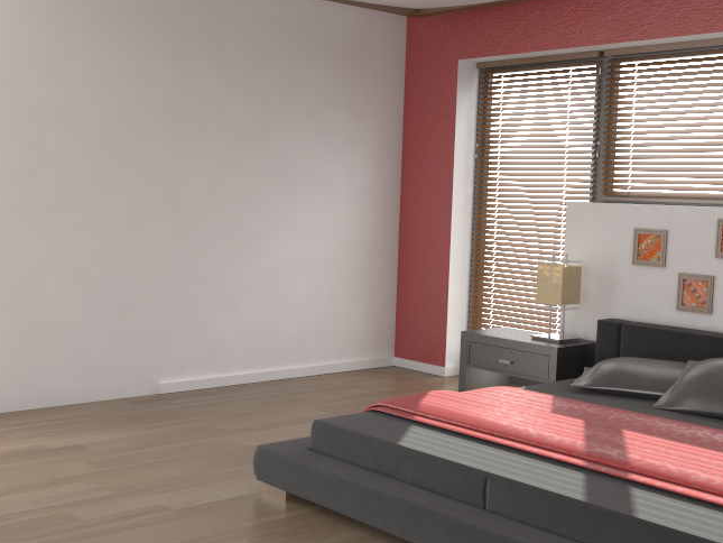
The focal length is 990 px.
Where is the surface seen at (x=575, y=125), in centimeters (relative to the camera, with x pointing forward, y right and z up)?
(615, 132, 90)

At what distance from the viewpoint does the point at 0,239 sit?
16.8 feet

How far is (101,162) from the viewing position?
546 cm

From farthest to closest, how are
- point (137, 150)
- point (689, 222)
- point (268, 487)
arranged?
point (137, 150) > point (689, 222) > point (268, 487)

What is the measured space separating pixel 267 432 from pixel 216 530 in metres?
1.46

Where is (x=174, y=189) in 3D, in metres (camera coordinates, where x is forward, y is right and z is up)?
(5.78, -1.09, 0.48)

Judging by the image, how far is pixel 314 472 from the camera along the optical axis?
3.70 meters

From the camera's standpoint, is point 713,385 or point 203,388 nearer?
point 713,385

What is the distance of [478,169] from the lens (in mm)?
6659

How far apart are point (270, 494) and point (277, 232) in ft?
8.57

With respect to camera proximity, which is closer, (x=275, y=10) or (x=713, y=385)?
(x=713, y=385)

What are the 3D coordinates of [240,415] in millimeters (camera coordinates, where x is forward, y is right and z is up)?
(5327, -651, -775)

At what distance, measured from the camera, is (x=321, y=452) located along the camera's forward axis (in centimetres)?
391

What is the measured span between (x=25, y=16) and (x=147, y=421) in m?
2.18

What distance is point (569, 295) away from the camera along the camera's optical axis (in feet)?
18.1

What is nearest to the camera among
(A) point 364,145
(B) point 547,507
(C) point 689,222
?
(B) point 547,507

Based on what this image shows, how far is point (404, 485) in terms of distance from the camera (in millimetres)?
3510

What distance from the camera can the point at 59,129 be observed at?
5.28 metres

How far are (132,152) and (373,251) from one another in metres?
1.95

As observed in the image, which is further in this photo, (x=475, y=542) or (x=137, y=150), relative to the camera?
(x=137, y=150)

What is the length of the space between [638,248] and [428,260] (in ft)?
5.61

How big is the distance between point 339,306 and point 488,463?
11.1 ft

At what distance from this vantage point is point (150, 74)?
18.4 feet
